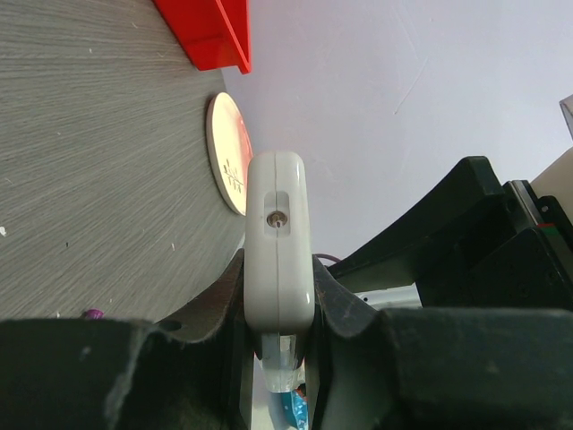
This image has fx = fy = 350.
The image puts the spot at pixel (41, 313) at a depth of 208 mm.
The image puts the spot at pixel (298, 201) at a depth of 92 mm.
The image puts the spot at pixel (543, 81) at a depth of 620 mm.
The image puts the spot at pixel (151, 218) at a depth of 339 mm.
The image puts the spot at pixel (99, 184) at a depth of 274 mm.
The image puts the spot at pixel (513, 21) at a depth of 591 mm.
